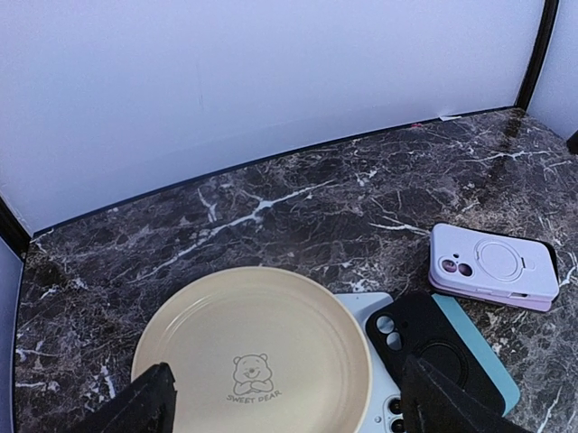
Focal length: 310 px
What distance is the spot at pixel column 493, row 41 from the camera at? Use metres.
0.490 m

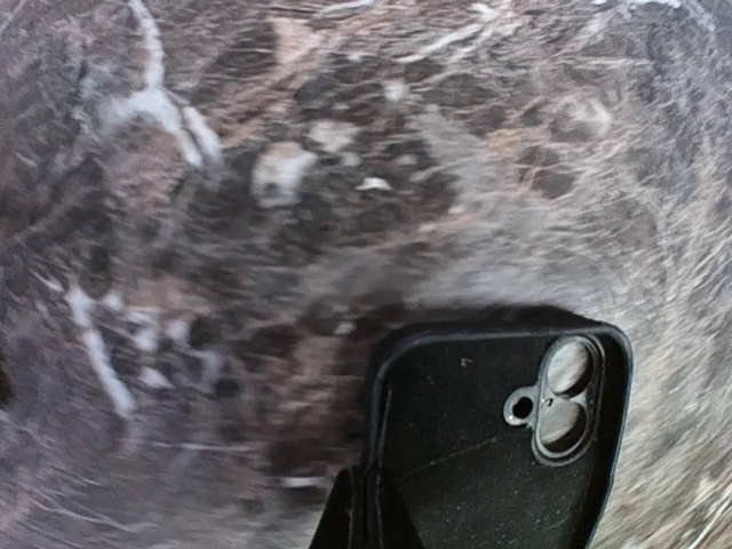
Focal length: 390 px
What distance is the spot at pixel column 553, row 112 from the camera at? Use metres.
0.095 m

